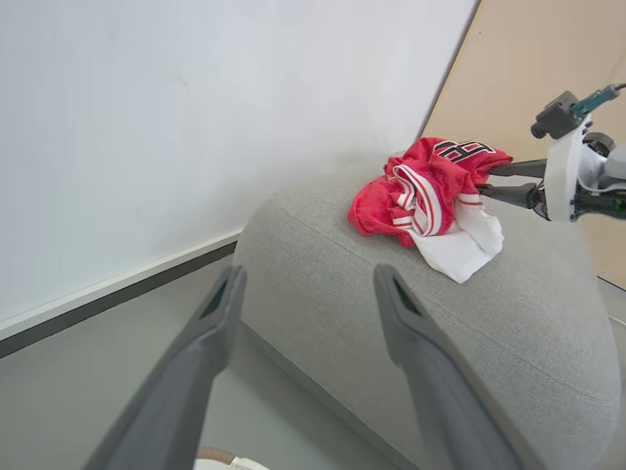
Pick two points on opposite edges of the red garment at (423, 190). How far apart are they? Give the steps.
Physical size ≈ 20.6 cm
Edges: (361, 233), (488, 147)
Size in the image = √((488 − 361)² + (233 − 147)²) = 153 px
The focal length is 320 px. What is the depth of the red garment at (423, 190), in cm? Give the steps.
Depth = focal length × physical size ÷ size in the image = 320 × 20.6 ÷ 153 = 43.1 cm
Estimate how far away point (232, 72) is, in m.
0.581
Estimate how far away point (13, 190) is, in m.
0.404
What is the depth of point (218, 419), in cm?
51.9
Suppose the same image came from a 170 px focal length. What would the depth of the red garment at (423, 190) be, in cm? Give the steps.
Depth = focal length × physical size ÷ size in the image = 170 × 20.6 ÷ 153 = 22.9 cm
